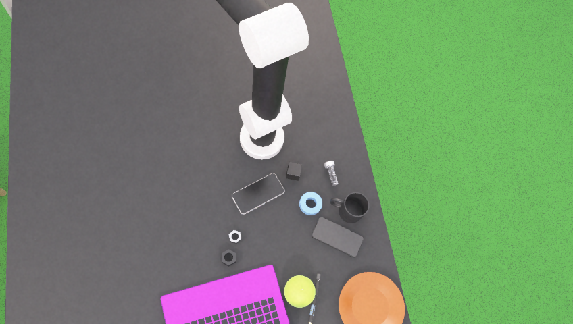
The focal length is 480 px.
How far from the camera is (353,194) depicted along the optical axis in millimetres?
1378

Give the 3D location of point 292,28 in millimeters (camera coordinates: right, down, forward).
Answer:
(12, -270, 968)

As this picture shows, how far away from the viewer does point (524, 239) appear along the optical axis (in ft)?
7.895

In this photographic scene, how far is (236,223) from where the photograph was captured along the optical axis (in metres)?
1.381

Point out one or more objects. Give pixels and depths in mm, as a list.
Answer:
- mug (353,206): 1434 mm
- pen (314,299): 1317 mm
- bolt (331,172): 1446 mm

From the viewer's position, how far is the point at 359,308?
4.354ft

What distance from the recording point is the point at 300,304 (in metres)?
1.261

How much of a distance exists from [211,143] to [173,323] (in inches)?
20.72

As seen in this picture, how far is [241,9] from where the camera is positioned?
1.046 metres

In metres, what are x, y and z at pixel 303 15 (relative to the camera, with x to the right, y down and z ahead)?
(0.060, -0.512, 1.673)

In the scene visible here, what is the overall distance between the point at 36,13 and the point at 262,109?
896mm

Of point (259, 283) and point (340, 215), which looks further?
point (340, 215)

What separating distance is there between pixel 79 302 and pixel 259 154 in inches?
24.75

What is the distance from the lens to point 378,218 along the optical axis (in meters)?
1.432

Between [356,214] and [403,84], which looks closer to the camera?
[356,214]

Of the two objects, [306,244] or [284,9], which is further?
[306,244]

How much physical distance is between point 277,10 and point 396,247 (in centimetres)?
162.2

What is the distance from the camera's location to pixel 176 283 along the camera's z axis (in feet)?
4.277
